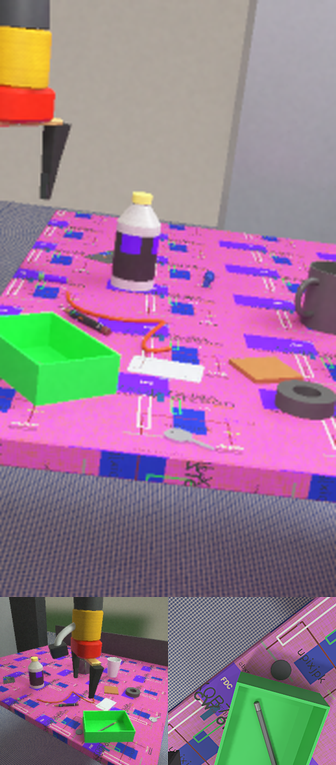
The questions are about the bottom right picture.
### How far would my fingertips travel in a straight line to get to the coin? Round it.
0.17 m

